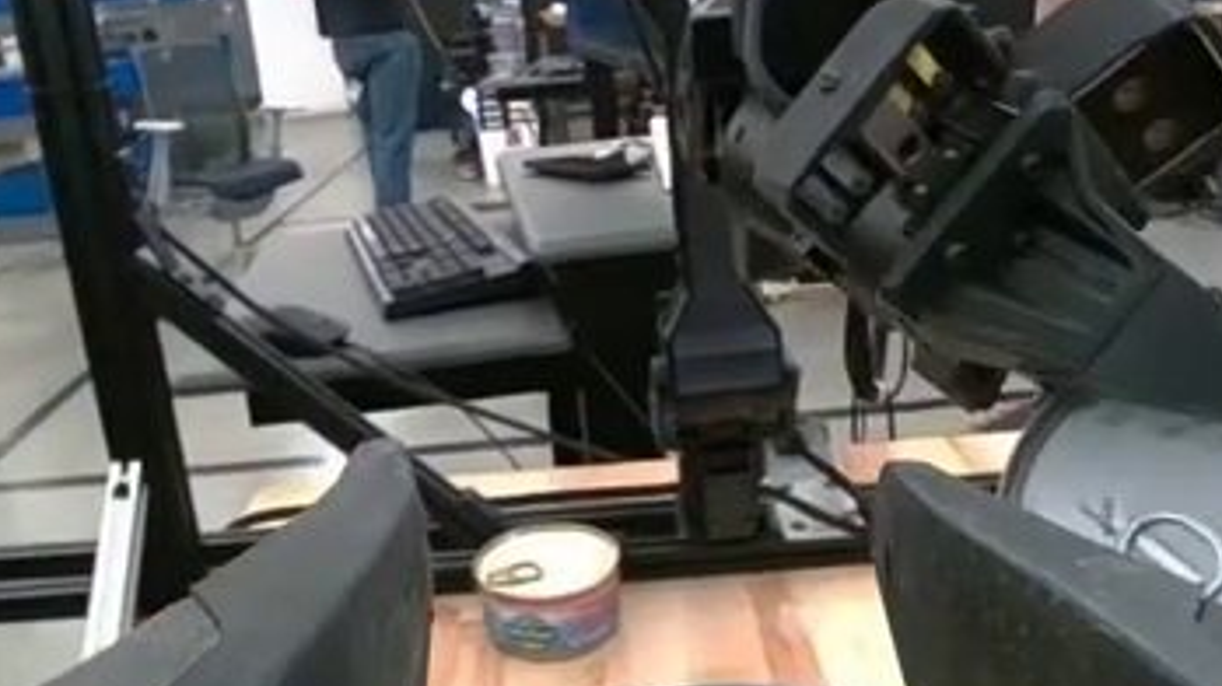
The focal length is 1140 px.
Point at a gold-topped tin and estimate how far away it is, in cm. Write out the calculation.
Location: (547, 589)
Edge pixels: (477, 593), (618, 593)
Size in the image = 618 − 477 = 141 px
Actual size ≈ 8.1 cm
Distance = focal length × actual size ÷ size in the image = 1140 × 8.1 ÷ 141 = 65.5 cm
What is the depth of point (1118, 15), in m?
0.301
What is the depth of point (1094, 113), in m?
0.288
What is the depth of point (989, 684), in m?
0.083
